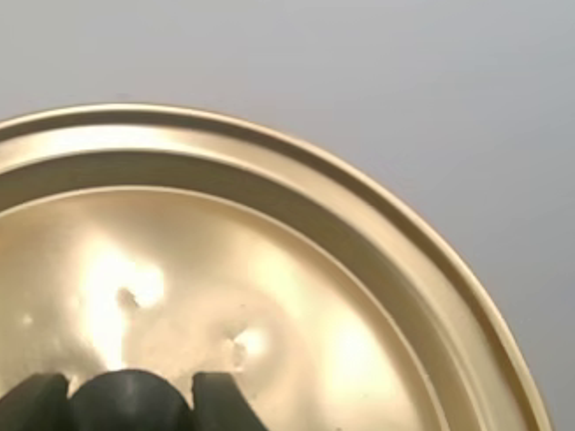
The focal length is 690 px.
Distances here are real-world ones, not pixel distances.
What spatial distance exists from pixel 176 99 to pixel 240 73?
40mm

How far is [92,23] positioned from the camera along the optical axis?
0.401 metres

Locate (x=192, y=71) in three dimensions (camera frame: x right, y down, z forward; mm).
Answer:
(-56, -84, 399)

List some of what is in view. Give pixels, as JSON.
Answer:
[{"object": "gold lid", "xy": [157, 322]}]

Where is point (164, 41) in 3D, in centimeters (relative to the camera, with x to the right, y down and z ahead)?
(-7.3, -10.3, 40.2)

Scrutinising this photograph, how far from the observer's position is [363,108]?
15.90 inches

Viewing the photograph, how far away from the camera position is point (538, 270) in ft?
1.348

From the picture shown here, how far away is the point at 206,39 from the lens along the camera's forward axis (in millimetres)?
405

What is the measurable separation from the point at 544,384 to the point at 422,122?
0.548 ft

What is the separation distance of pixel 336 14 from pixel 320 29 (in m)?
0.013

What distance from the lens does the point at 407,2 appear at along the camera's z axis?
423 millimetres

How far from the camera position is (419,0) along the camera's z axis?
424 millimetres

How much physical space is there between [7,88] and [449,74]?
258mm

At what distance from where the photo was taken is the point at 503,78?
0.417 meters

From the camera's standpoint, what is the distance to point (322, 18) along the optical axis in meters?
0.416
